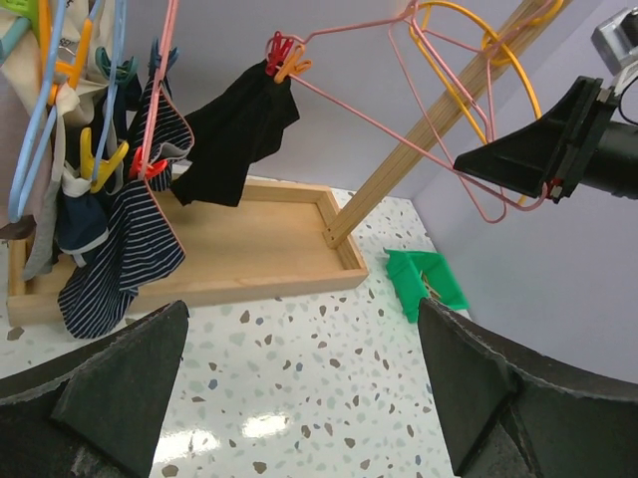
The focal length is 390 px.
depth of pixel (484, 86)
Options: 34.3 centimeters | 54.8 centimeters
54.8 centimeters
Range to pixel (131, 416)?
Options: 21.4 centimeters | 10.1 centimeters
10.1 centimeters
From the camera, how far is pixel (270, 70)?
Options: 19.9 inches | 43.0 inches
19.9 inches
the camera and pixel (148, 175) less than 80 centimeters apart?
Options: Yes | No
Yes
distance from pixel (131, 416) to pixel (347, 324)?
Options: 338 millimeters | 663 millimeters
663 millimeters
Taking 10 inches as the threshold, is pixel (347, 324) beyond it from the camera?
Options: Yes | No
Yes
